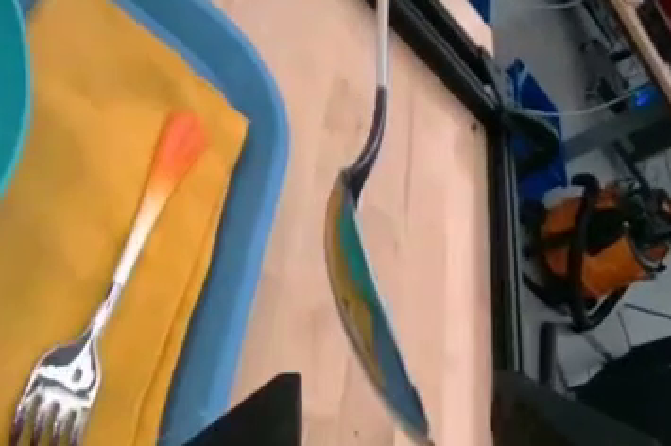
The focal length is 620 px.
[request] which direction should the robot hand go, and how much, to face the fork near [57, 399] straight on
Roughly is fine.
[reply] Left: 114 mm and down: 62 mm
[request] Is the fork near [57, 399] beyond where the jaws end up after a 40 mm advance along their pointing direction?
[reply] Yes
